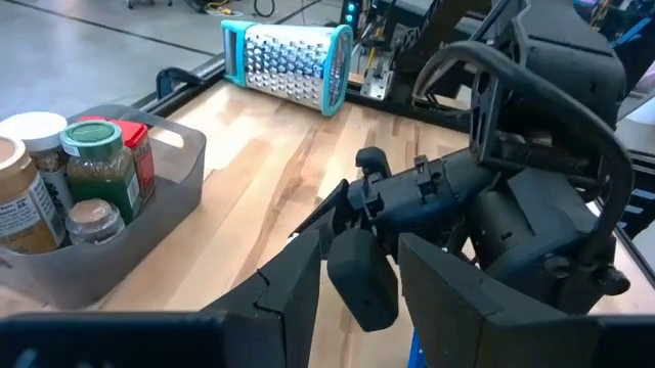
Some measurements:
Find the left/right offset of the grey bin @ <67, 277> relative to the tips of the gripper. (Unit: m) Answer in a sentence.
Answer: The lateral move that lines the hand up with the grey bin @ <67, 277> is 0.207 metres to the left.
